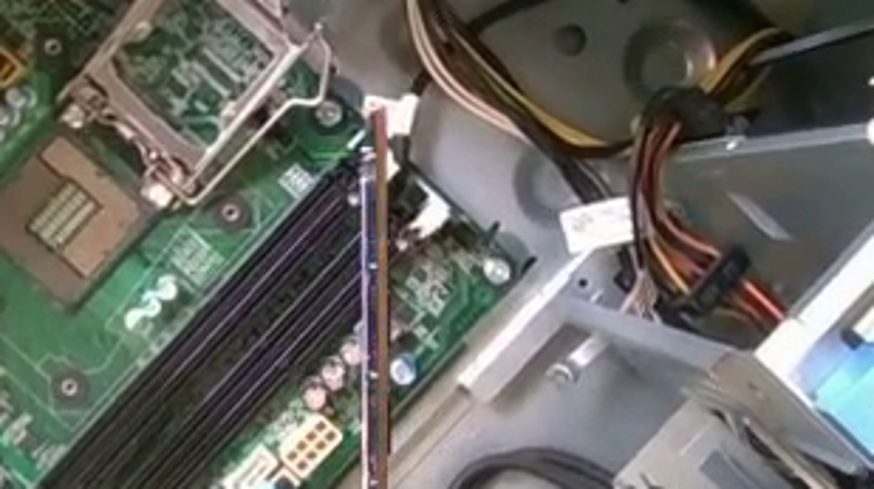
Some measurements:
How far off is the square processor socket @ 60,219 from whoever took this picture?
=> Somewhere near 34.7cm.
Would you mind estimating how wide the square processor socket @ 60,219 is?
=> Approximately 4.0cm.
